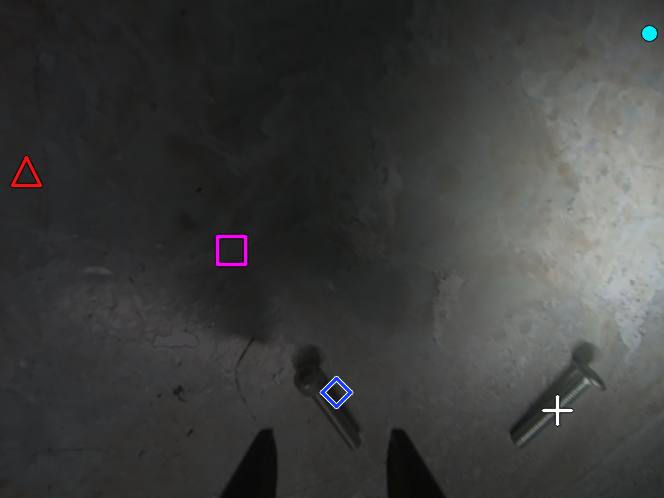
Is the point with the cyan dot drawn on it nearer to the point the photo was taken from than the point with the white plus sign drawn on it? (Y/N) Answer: Y
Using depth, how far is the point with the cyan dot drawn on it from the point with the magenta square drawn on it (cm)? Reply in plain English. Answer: I'd say 12.8 cm.
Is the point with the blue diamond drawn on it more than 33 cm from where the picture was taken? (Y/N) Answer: N
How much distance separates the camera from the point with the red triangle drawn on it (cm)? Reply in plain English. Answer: The point with the red triangle drawn on it sits about 9.2 cm away.
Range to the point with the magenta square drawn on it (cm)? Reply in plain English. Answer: About 10.7 cm from the camera.
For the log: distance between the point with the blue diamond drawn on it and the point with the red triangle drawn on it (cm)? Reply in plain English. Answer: I get 10.4 cm.
